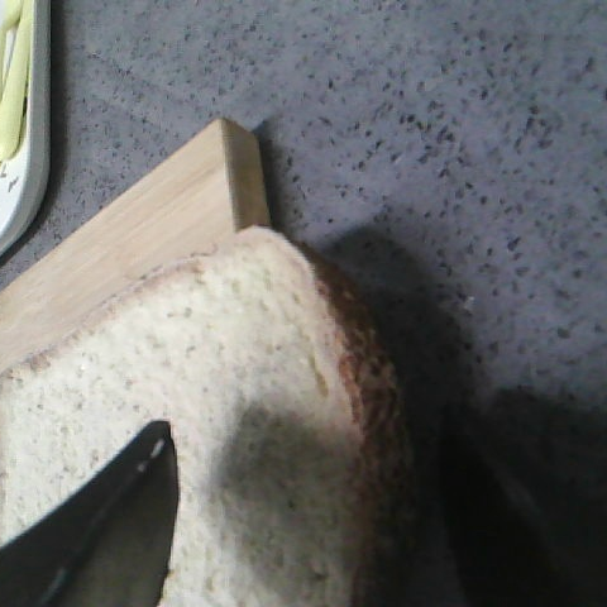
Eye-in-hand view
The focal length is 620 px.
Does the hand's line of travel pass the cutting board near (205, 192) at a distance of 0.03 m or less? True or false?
False.
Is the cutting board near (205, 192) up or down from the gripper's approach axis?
Up.
